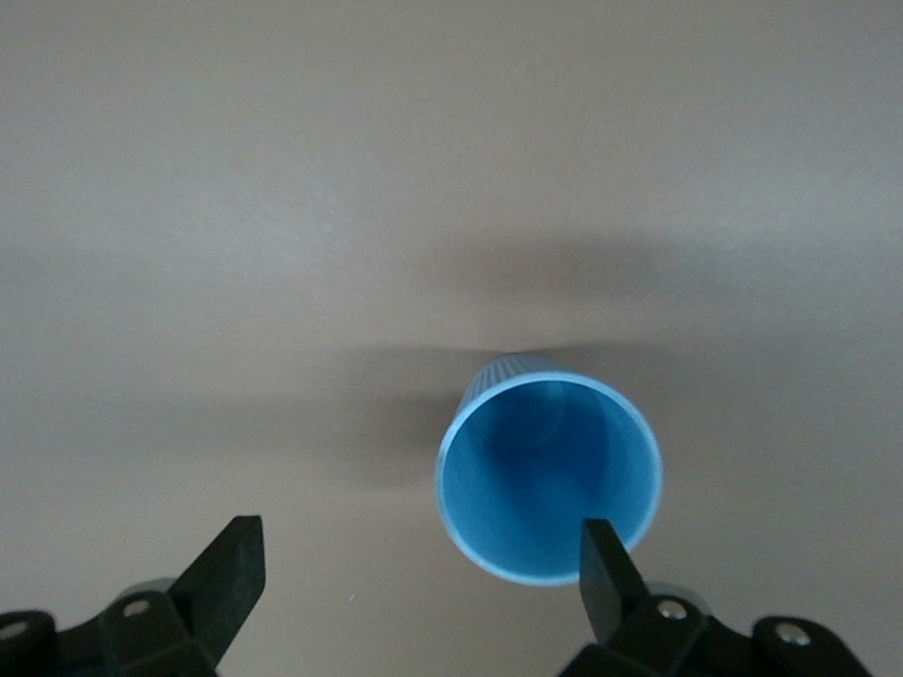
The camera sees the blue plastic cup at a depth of 30.8 cm.
